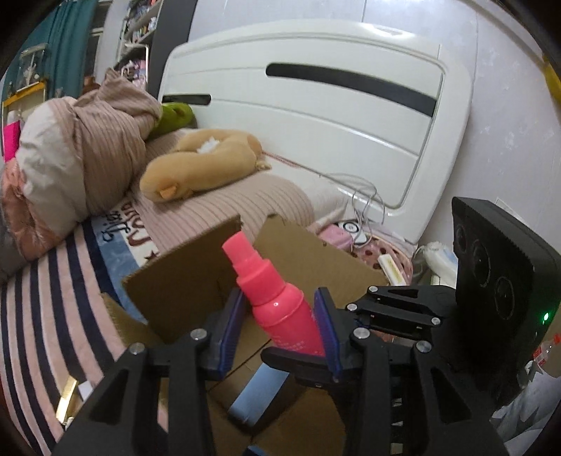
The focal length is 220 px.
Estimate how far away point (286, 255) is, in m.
0.227
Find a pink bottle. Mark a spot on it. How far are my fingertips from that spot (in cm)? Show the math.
Where the fingertips would meet: at (279, 293), depth ~ 13.1 cm
Pink bottle: at (281, 309), depth ~ 10.6 cm
Forward = object depth - fingertip depth = 10.6 - 13.1 = -2.5 cm
Right of the fingertips ~ 0.1 cm
Down from the fingertips ~ 0.2 cm
Total distance = sqrt(forward**2 + right**2 + down**2) = sqrt((-2.5)**2 + 0.1**2 + 0.2**2) = 2.5 cm
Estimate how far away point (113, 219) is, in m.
0.449
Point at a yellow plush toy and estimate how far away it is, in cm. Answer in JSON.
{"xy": [184, 171], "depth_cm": 38.8}
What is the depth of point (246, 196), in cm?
40.1
